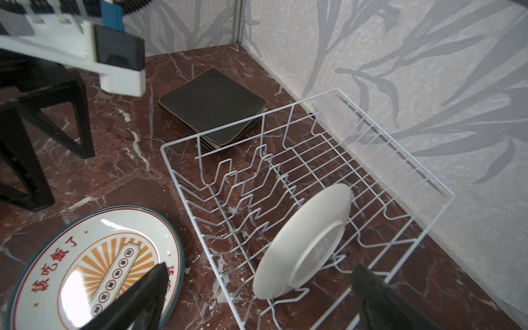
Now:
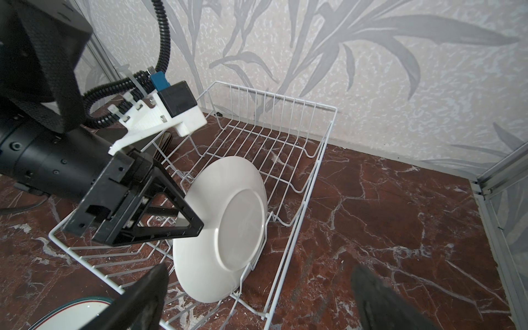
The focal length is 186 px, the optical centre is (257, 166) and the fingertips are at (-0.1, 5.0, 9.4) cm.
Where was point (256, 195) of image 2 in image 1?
[340, 231]
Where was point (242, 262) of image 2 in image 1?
[299, 282]
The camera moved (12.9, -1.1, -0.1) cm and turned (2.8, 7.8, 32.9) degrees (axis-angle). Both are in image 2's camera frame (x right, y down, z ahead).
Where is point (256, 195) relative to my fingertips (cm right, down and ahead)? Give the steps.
In image 1: (340, 231)
Lens distortion: small
With the camera's turn undone = (340, 231) rotated by (-2.8, -7.8, -32.9) degrees = (336, 190)
Shift in x = 336 - 256 = 80 px
Pixels from centre = 336 - 257 = 79 px
Depth = (focal length * move right - pixels from centre * move ahead) / shift = (186 * 12.9 - 79 * (-0.1)) / 80 = (2399.4 - (-7.9)) / 80 = 2407.3 / 80 = 30.1 cm
Right of the camera: about -0.1 cm
Down from the camera: about 4.4 cm
Offset = (right, down, depth) - fingertips = (-0.1, 4.4, 30.1) - (-0.1, 5.0, 9.4) = (0.0, -0.6, 20.7) cm
Between the fingers? no
